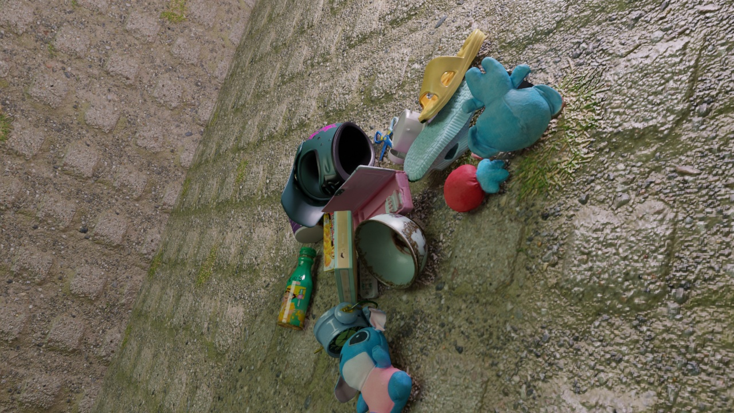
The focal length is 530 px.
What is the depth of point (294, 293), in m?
1.324
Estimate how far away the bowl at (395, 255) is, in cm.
106.3
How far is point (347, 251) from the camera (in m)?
1.127
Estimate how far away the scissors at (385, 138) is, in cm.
135.7
